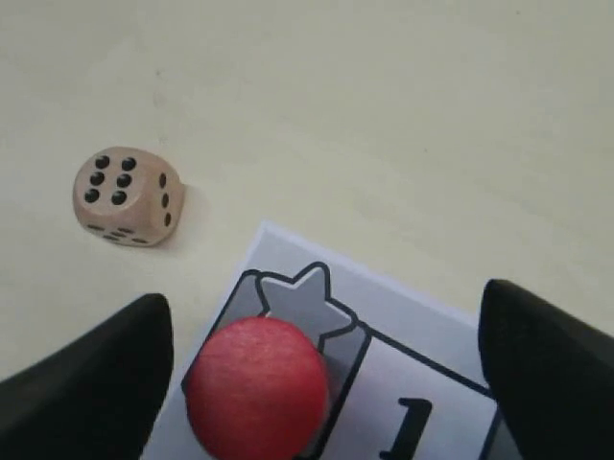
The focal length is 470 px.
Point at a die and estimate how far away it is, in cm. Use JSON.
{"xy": [129, 192], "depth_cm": 16.4}
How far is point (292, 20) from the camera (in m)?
0.225
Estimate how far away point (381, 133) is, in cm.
19.8
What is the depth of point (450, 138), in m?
0.194
